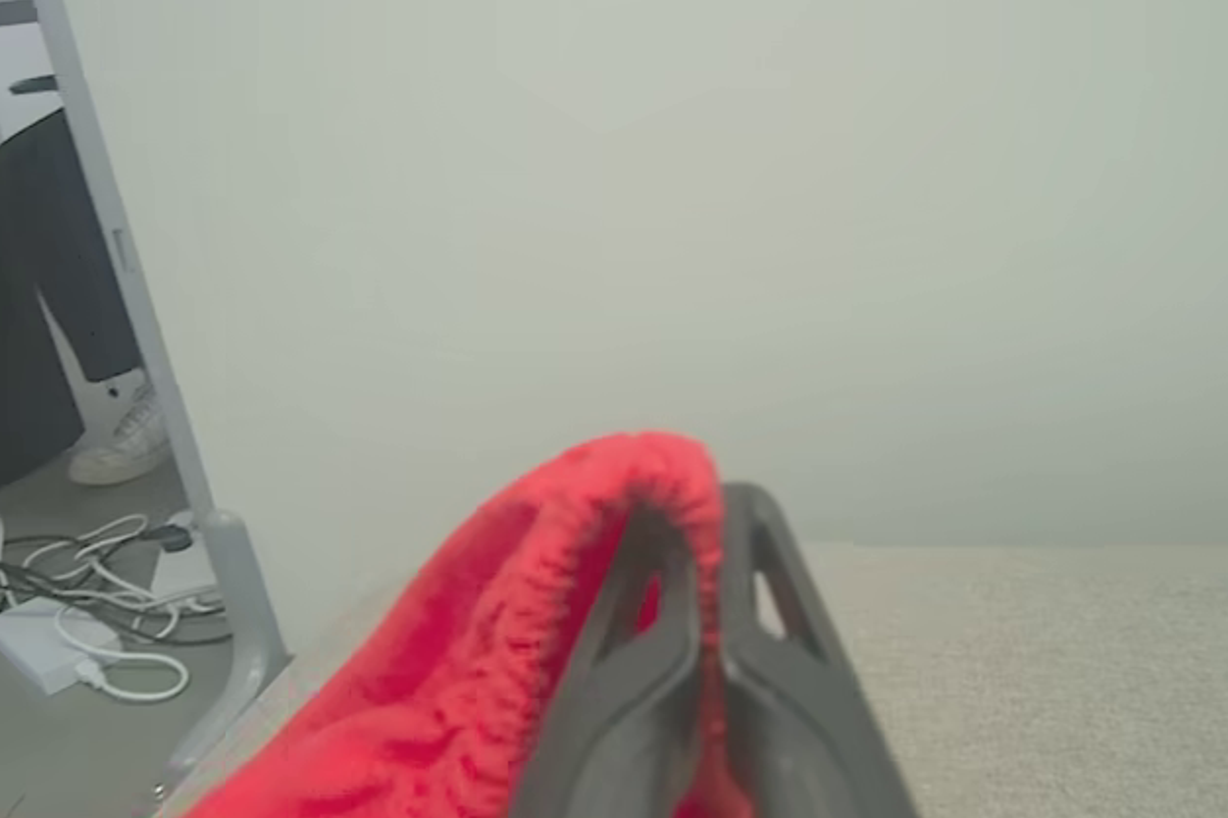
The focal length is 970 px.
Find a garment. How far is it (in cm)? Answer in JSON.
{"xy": [34, 167], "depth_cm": 140.0}
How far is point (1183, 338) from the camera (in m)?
0.712
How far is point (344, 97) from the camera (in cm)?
72.1
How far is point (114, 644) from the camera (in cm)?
113.7
